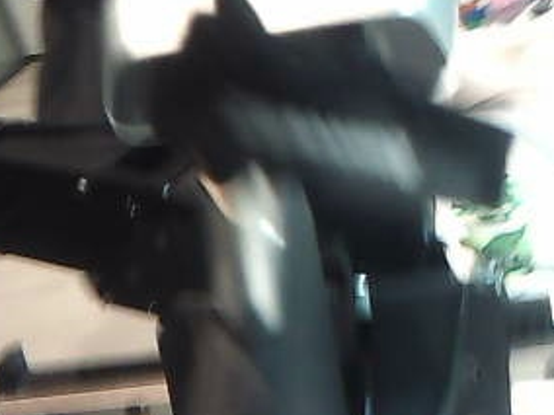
- The spot at pixel <283, 16> from the spot at pixel <498, 63>, distance, in inches?
= 47.6
- Okay, how far behind the spot at pixel <233, 36> does the spot at pixel <412, 260> sit, in inches?
= 1.1
- Distance of the spot at pixel <274, 100> from the lens, in inches?
= 7.0
- What distance is there between the spot at pixel <233, 36> and the spot at pixel <16, 100>, in inches?
= 204.2
